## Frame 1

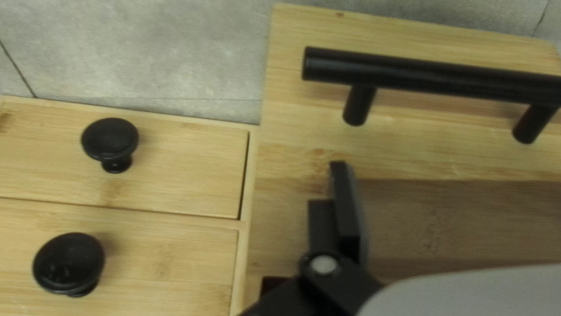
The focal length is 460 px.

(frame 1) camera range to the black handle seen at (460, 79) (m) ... 0.161
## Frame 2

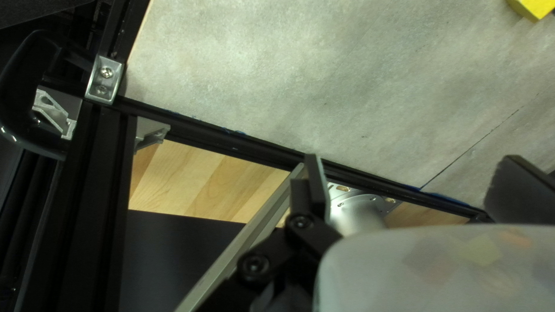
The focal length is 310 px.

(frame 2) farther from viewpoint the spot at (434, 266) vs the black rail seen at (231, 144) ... black rail seen at (231, 144)
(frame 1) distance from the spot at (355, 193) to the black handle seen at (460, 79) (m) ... 0.067
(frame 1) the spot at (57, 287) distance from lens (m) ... 0.205
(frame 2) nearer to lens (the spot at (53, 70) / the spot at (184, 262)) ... spot at (53, 70)
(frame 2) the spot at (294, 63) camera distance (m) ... 0.283
